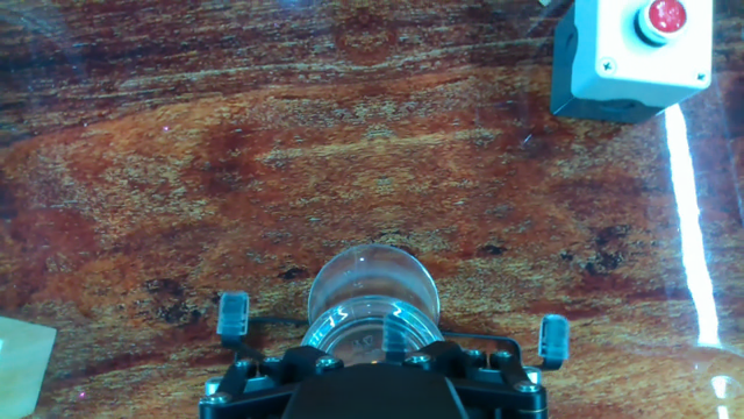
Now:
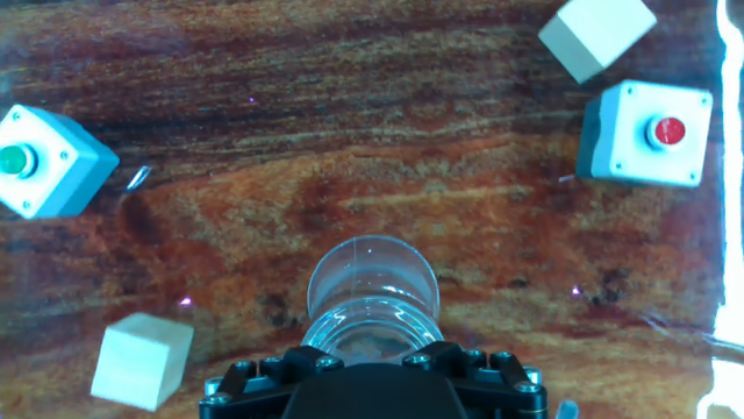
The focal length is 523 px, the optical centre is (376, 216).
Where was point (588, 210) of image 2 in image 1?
[570, 154]
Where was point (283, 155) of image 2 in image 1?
[180, 98]
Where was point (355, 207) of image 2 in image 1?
[277, 161]
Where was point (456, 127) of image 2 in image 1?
[401, 59]
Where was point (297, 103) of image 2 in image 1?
[198, 34]
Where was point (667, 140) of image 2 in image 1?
[665, 26]
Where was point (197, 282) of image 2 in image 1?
[61, 266]
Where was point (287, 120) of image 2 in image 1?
[186, 55]
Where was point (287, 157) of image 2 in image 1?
[186, 101]
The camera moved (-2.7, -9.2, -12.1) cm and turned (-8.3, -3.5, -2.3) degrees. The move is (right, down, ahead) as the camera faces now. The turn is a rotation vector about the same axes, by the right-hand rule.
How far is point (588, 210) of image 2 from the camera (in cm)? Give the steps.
Match in image 1: (570, 154)
Lens distortion: small
Without the rotation = (570, 154) rotated by (8.3, 3.5, 2.3) degrees = (617, 82)
Disparity in y = 82 − 210 = -128 px
Pixels from centre = 82 − 216 = -134 px
Depth = (focal length × move down − pixels from centre × move ahead) ÷ disparity = (523 × (-9.2) − (-134) × (-12.1)) ÷ (-128) = (-4811.6 − 1621.4) ÷ (-128) = -6433 ÷ (-128) = 50.3 cm
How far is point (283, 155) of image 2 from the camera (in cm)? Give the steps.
Match in image 1: (180, 98)
Lens distortion: small
Without the rotation = (180, 98) rotated by (8.3, 3.5, 2.3) degrees = (214, 11)
Disparity in y = 11 − 155 = -144 px
Pixels from centre = 11 − 216 = -205 px
Depth = (focal length × move down − pixels from centre × move ahead) ÷ disparity = (523 × (-9.2) − (-205) × (-12.1)) ÷ (-144) = (-4811.6 − 2480.5) ÷ (-144) = -7292.1 ÷ (-144) = 50.6 cm
